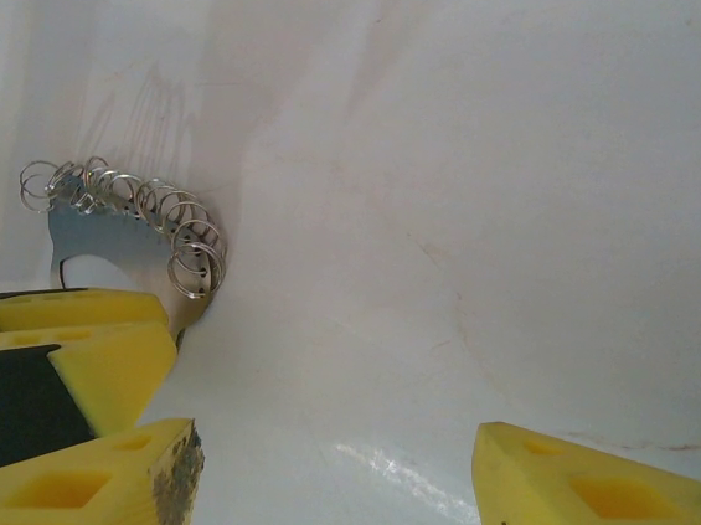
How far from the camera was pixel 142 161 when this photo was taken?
0.23 m

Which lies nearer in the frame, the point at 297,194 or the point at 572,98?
the point at 572,98

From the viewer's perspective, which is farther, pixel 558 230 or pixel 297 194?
pixel 297 194

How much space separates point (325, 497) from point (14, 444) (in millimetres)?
96

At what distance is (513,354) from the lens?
13.4 cm

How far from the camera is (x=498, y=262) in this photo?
0.14m

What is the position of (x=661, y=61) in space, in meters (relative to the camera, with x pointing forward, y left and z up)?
(0.119, -0.074, 0.048)

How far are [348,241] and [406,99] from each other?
4.9 cm

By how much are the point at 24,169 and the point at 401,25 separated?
0.883ft

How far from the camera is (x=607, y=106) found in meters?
0.12

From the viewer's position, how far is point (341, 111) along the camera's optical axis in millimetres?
169

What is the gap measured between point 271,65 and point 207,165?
0.05 metres

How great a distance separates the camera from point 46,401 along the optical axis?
0.12 m

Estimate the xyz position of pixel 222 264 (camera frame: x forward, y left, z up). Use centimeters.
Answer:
(19.6, 5.2, -0.1)

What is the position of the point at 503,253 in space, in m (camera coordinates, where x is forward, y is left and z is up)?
(0.137, -0.042, 0.002)

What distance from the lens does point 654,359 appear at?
4.57 inches

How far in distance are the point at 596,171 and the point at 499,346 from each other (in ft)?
0.17

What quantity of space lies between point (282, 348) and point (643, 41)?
141 millimetres

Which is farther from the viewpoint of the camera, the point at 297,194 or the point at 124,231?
the point at 124,231

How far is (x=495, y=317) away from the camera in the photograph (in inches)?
5.38

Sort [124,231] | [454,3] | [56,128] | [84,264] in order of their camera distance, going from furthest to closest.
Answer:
[56,128]
[84,264]
[124,231]
[454,3]

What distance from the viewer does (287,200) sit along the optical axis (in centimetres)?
18.0

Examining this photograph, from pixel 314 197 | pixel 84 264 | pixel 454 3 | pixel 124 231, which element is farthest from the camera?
pixel 84 264
